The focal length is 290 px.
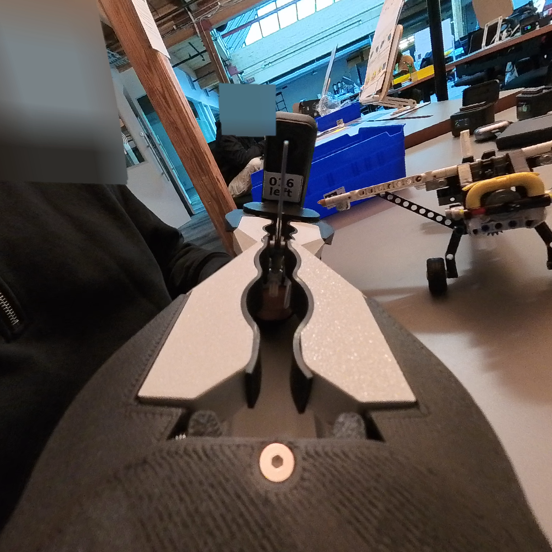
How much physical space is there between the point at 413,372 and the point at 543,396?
150 millimetres

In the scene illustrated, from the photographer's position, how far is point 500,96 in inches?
27.96

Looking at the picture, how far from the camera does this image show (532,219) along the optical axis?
183 millimetres

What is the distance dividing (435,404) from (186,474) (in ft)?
0.173

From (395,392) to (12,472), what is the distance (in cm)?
24.4

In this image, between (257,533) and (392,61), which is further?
(392,61)

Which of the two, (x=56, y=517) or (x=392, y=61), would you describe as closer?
(x=56, y=517)

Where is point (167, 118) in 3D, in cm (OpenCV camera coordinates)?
(-67.1, -98.2, 174.1)

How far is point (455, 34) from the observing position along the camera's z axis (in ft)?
14.580

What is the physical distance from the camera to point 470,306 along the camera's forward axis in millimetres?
229

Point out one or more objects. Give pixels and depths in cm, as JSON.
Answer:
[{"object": "brick-built wheeled model", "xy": [490, 190], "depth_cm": 18.2}]

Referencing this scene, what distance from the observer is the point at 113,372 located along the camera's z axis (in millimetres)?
71

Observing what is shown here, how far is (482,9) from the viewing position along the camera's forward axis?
6.626 feet

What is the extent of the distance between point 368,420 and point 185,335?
51mm

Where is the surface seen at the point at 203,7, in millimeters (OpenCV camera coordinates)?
(-1199, -4483, 4613)

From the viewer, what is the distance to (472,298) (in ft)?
0.774

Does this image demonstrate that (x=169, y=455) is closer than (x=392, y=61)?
Yes

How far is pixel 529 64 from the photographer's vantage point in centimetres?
235.7
